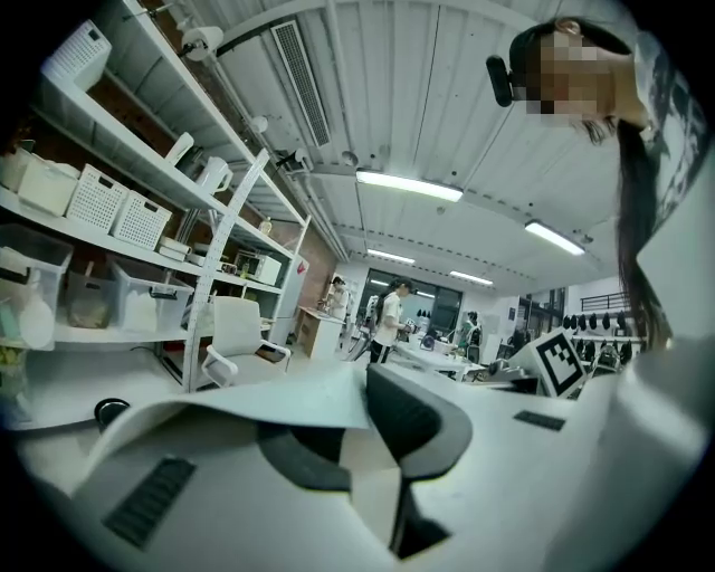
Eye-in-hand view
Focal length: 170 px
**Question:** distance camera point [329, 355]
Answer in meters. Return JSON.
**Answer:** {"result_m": 2.82}

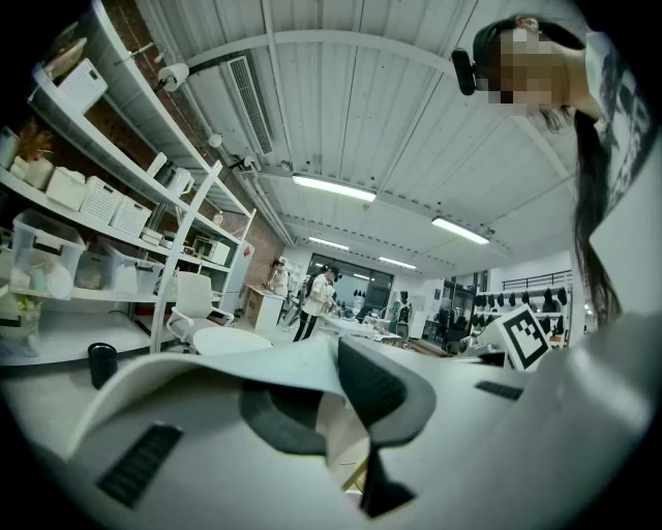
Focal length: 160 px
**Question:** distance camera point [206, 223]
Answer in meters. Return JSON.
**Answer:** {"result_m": 1.33}

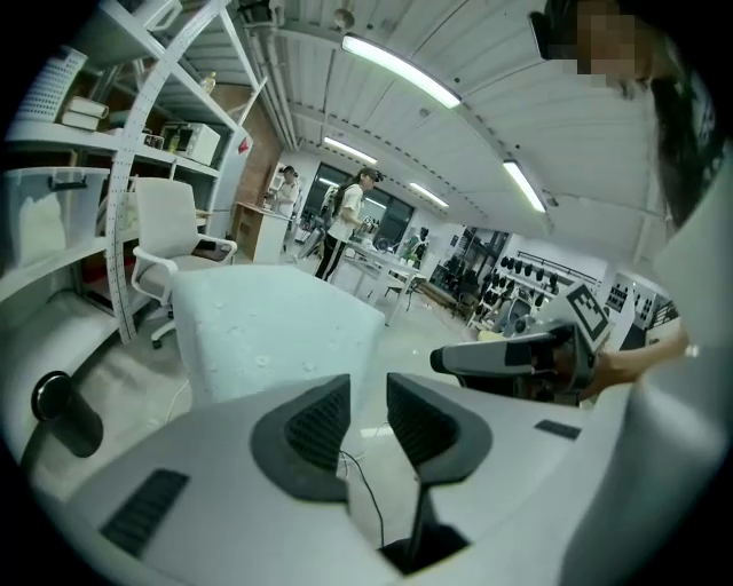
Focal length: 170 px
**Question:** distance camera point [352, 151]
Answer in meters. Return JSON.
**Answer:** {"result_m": 2.99}

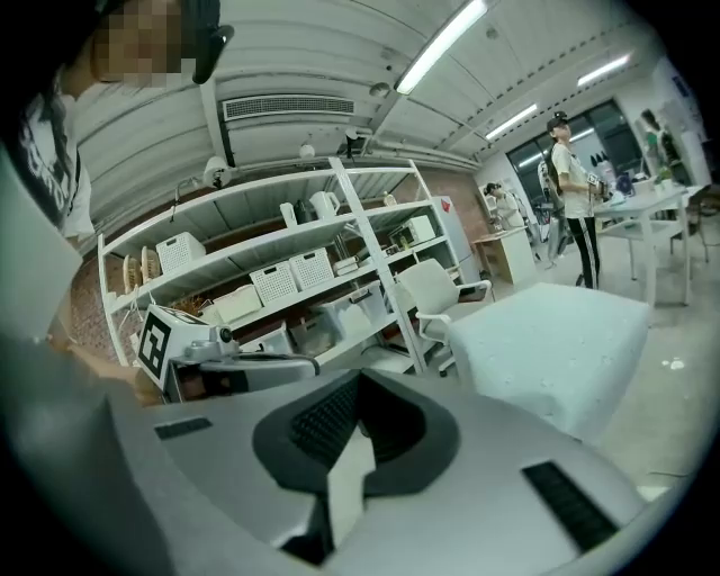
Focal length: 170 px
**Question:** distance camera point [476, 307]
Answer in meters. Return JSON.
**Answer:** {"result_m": 1.13}

